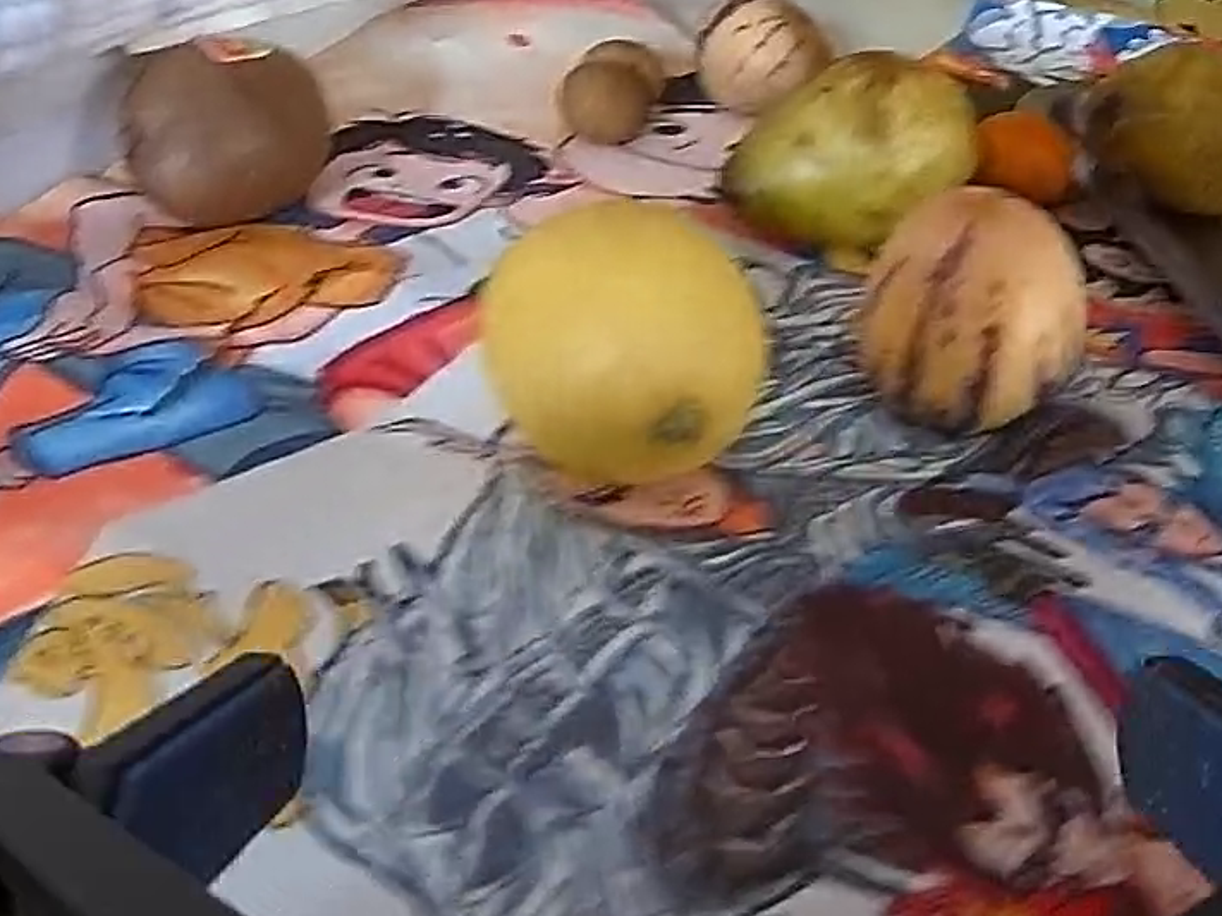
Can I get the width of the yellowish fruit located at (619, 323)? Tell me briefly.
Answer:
Maybe 5.3cm.
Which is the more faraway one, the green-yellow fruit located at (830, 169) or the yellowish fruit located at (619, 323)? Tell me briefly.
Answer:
the green-yellow fruit
